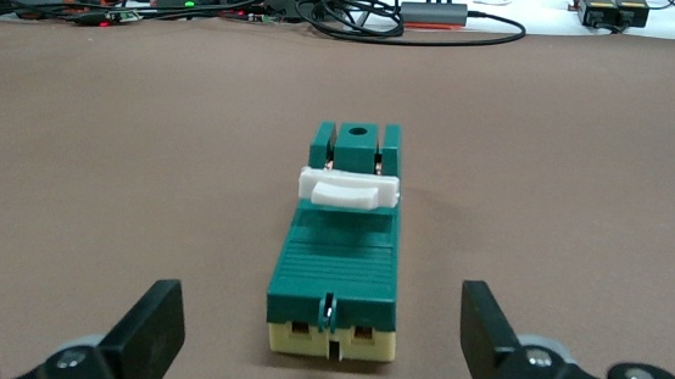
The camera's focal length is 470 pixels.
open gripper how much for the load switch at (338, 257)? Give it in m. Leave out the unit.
0.042
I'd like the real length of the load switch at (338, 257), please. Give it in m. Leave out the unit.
0.096
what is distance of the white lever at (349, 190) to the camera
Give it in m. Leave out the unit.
0.174
